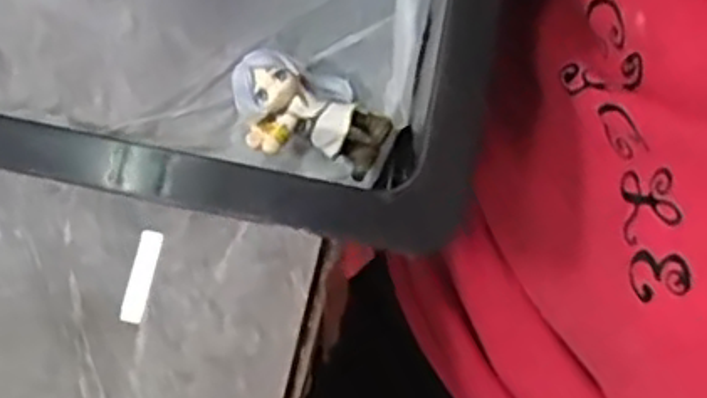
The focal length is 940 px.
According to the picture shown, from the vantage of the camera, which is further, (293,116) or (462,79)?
(293,116)

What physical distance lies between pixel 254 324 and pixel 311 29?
11.8 cm

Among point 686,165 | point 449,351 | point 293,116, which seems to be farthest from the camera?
point 449,351

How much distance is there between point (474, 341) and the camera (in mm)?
424

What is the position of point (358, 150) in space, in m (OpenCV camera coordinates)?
(0.002, -0.018, 0.354)

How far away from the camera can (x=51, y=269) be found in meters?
0.369

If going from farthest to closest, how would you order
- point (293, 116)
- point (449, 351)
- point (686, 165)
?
point (449, 351), point (293, 116), point (686, 165)

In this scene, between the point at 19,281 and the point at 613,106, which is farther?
the point at 19,281

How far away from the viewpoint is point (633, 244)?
0.934 feet

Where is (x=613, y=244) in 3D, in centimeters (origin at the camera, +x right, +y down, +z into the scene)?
(8.0, 1.4, 29.6)

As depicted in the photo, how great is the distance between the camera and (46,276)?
369 mm

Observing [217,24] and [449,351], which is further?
[449,351]

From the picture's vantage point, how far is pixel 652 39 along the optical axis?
0.284 metres

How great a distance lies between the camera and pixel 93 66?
0.368m

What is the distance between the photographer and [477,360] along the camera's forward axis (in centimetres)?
42.6

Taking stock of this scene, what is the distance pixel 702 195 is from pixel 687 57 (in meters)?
0.041

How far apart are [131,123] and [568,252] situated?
173 millimetres

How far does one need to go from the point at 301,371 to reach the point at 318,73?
4.62 inches

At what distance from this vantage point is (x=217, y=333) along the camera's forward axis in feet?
1.200

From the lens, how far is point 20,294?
14.50 inches

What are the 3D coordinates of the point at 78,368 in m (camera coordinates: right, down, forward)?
(-0.107, 0.066, 0.363)

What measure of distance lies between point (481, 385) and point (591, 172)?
151mm
